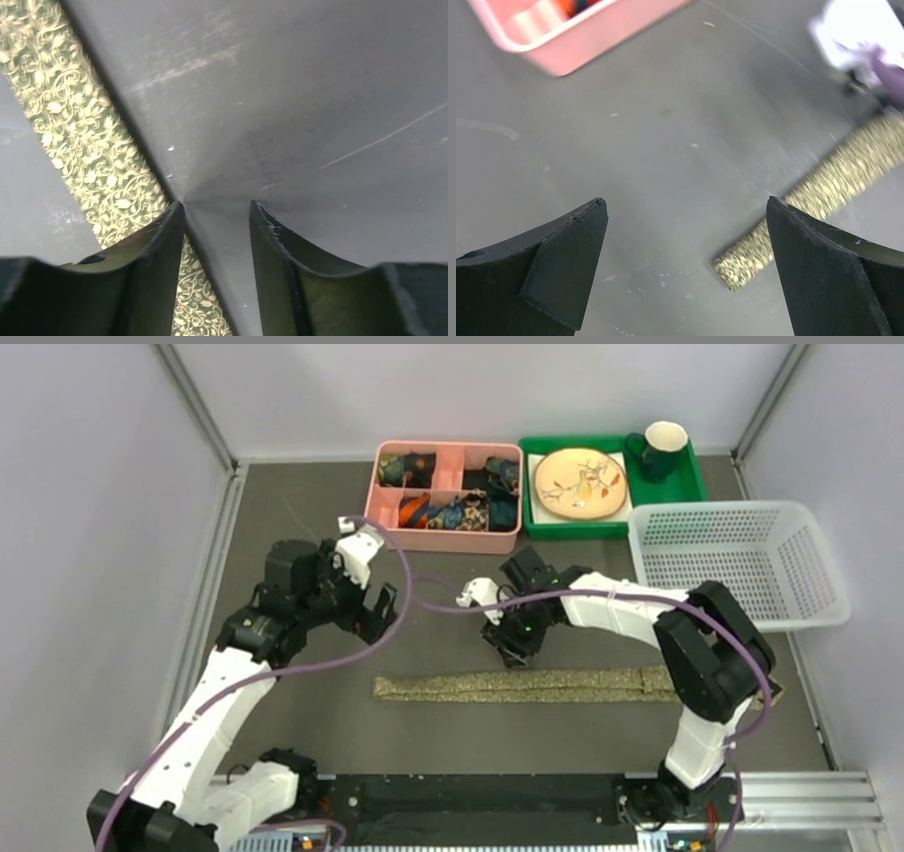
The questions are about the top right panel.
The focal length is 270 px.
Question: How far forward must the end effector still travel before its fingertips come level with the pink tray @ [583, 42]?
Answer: 21.9 cm

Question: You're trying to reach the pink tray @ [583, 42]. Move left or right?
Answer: Left

